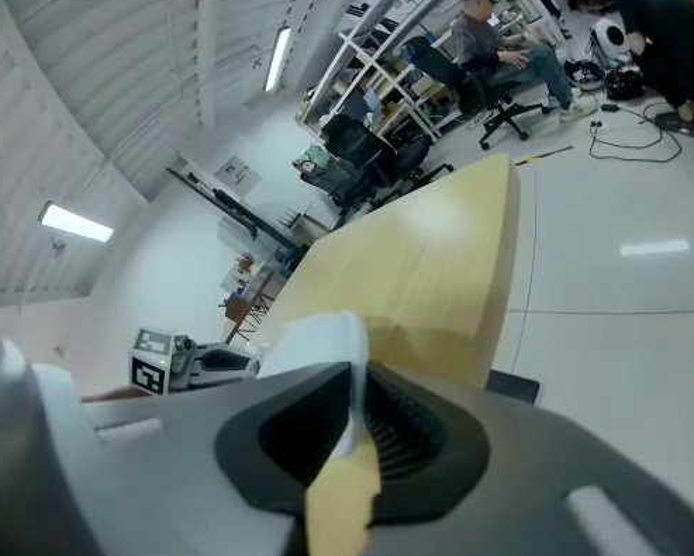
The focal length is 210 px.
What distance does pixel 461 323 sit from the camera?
0.430ft

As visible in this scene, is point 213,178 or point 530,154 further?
point 213,178

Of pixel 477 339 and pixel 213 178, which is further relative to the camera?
pixel 213 178

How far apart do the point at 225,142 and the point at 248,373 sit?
385.1 centimetres

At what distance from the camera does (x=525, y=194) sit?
3.020 feet

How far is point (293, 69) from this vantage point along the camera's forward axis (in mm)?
2803

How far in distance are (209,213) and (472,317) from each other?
11.975 feet

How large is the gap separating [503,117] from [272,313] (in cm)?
210.7

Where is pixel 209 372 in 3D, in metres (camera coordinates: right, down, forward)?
(-0.204, 0.143, 0.279)

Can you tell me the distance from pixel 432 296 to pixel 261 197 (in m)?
3.455

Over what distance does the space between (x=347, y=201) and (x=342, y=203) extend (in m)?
0.049

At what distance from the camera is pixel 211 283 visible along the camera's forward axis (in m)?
2.900

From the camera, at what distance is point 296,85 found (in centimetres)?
311.9

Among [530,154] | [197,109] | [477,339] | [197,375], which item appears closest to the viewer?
[477,339]

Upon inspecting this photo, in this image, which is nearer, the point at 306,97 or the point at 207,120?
the point at 207,120

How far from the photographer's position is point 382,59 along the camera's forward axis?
1991 millimetres

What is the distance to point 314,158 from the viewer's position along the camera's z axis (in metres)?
2.162

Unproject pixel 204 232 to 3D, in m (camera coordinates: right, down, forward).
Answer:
(-2.144, -0.633, 2.846)

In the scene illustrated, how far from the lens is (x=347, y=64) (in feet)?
7.892

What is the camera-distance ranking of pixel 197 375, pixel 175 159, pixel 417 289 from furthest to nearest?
pixel 175 159 → pixel 197 375 → pixel 417 289

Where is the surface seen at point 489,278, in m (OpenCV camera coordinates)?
(0.098, 0.002, 0.129)

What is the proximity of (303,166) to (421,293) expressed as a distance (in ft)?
7.856

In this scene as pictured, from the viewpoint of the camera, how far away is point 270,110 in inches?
123.52
